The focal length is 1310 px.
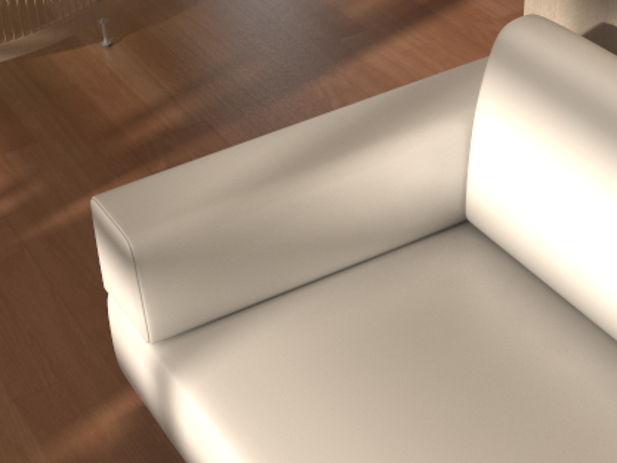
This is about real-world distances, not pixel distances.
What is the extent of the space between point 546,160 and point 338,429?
0.54 metres

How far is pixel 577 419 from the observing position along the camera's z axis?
192 cm

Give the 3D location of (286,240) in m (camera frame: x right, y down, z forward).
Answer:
(-0.04, 0.01, 2.15)

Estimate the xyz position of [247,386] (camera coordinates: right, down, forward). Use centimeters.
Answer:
(-9, 24, 201)

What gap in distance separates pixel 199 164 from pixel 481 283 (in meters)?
0.50

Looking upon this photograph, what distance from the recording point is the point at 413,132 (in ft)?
7.29

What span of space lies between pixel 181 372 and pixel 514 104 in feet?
2.23

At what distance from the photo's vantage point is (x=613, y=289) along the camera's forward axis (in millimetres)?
2021

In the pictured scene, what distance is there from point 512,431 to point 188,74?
1.91m

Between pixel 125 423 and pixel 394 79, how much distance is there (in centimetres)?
139

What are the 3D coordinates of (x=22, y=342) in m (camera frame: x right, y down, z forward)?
(-0.60, 0.23, 2.70)

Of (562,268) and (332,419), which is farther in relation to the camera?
(562,268)

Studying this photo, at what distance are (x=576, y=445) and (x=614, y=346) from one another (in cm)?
23

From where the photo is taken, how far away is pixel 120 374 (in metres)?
2.61

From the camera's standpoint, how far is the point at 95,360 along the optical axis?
2.65 m

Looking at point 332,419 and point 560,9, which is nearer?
point 332,419

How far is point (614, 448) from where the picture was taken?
1.88 meters

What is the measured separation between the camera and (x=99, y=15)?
364 centimetres

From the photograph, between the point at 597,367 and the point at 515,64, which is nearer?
the point at 597,367

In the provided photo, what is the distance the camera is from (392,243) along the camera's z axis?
2269 millimetres

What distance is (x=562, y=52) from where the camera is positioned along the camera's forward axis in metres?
2.09

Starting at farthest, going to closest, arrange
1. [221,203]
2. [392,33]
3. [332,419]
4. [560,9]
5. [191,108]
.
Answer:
[392,33], [191,108], [560,9], [221,203], [332,419]

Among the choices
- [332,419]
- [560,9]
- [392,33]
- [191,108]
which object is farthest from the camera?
[392,33]
